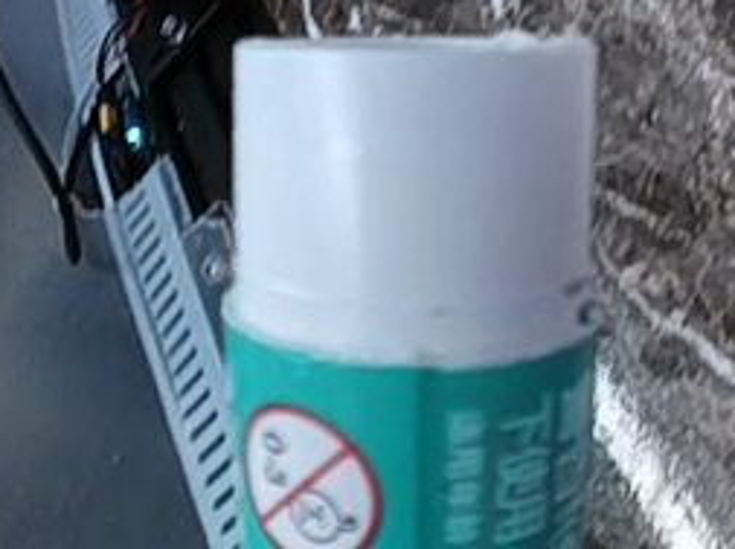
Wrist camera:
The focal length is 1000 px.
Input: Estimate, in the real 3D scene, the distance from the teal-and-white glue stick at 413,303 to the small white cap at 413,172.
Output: The distance of the teal-and-white glue stick at 413,303 from the small white cap at 413,172 is about 0.7 centimeters.
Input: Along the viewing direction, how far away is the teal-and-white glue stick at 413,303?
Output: From the lens, the teal-and-white glue stick at 413,303 is about 5.1 centimeters away.
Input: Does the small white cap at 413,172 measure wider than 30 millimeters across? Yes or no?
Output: no
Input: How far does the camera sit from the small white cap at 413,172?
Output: Along the camera's viewing axis, the small white cap at 413,172 is 5.0 centimeters out.
